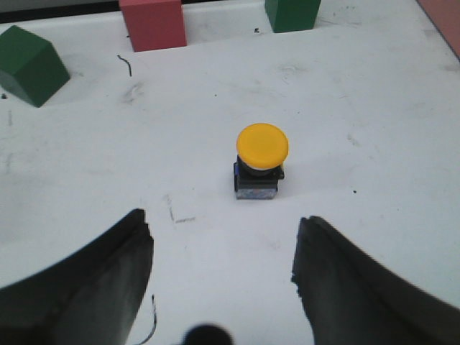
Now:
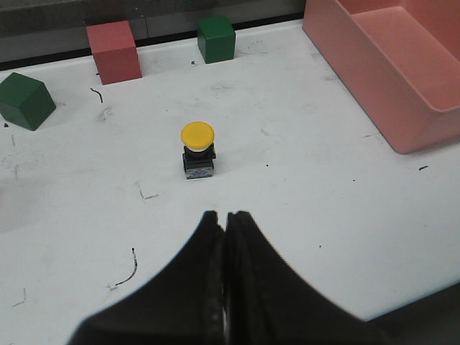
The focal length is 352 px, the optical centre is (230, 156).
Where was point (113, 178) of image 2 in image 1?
[134, 187]
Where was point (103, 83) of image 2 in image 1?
[134, 49]
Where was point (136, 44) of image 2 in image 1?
[182, 1]
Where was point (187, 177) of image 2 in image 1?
[237, 196]
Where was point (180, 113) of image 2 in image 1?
[233, 100]
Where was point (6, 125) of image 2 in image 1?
[4, 96]
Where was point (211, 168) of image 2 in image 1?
[274, 190]
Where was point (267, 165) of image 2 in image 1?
[354, 191]
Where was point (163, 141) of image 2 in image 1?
[208, 139]
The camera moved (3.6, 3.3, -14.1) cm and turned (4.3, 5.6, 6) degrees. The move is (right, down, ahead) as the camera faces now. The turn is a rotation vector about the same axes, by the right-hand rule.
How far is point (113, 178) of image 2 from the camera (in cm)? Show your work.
In image 1: (134, 187)
Lens distortion: small
Corrected for the turn = (134, 187) rotated by (-4.3, -5.6, -6) degrees = (100, 227)
Parallax in y = 227 − 178 = 49 px
Pixels from centre = 227 − 156 = 71 px
Depth = (focal length × move down − pixels from centre × move ahead) ÷ parallax = (352 × 3.3 − 71 × (-14.1)) ÷ 49 = (1161.6 − (-1001.1)) ÷ 49 = 2162.7 ÷ 49 = 44.1 cm
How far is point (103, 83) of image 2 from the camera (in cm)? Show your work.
In image 1: (134, 49)
Lens distortion: small
Corrected for the turn = (134, 49) rotated by (-4.3, -5.6, -6) degrees = (89, 87)
Parallax in x = 89 − 103 = -14 px
Pixels from centre = 89 − 230 = -141 px
Depth = (focal length × move right − pixels from centre × move ahead) ÷ parallax = (352 × 3.6 − (-141) × (-14.1)) ÷ (-14) = (1267.2 − 1988.1) ÷ (-14) = -720.9 ÷ (-14) = 51.5 cm
